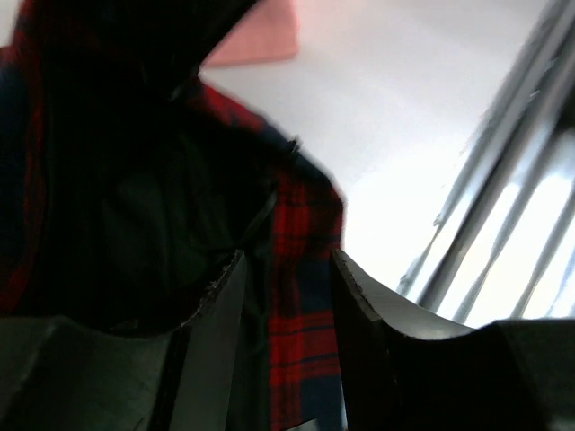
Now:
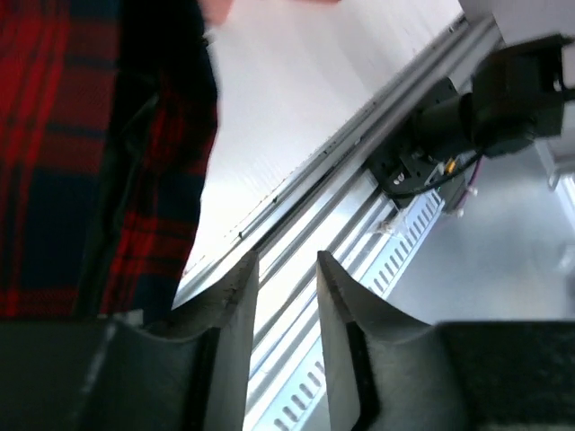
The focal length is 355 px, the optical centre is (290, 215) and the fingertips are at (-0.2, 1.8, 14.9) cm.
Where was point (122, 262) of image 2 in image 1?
[280, 372]
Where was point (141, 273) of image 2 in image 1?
[301, 379]
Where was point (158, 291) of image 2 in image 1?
[324, 394]
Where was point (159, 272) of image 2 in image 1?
[318, 372]
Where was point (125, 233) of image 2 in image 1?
[274, 340]
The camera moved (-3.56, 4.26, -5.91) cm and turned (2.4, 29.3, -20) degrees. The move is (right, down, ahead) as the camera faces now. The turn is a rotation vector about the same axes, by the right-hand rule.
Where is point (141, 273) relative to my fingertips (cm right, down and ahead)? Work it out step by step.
Match in image 1: (301, 379)
Lens distortion: small
Without the rotation = (301, 379) rotated by (-2.4, -29.3, 20) degrees = (30, 385)
Disparity in y = 385 - 273 = 112 px
Pixels from centre = 385 - 215 = 170 px
Depth = (focal length * move down - pixels from centre * move ahead) / disparity = (355 * 4.26 - 170 * (-5.91)) / 112 = (1512.3 - (-1004.7)) / 112 = 2517 / 112 = 22.5 cm
Right of the camera = (x - centre x) * depth / focal length = (141 - 290) * 22.5 / 355 = -9.4 cm
Down from the camera = (y - centre y) * depth / focal length = (273 - 215) * 22.5 / 355 = 3.7 cm
From the fingertips = (right, down, depth) - fingertips = (-9.4, 3.7, 22.5) - (-0.2, 1.8, 14.9) = (-9.2, 1.9, 7.6) cm
Between the fingers? no
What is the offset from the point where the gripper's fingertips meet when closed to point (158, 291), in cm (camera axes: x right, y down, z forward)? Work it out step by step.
Match in image 1: (324, 394)
Lens distortion: small
Without the rotation = (324, 394) rotated by (-2.4, -29.3, 20) degrees = (54, 406)
Disparity in y = 406 - 291 = 115 px
Pixels from centre = 406 - 215 = 191 px
Depth = (focal length * move down - pixels from centre * move ahead) / disparity = (355 * 4.26 - 191 * (-5.91)) / 115 = (1512.3 - (-1128.81)) / 115 = 2641.11 / 115 = 23.0 cm
Right of the camera = (x - centre x) * depth / focal length = (158 - 290) * 23.0 / 355 = -8.6 cm
Down from the camera = (y - centre y) * depth / focal length = (291 - 215) * 23.0 / 355 = 4.9 cm
From the fingertips = (right, down, depth) - fingertips = (-8.6, 4.9, 23.0) - (-0.2, 1.8, 14.9) = (-8.4, 3.1, 8.1) cm
Between the fingers? no
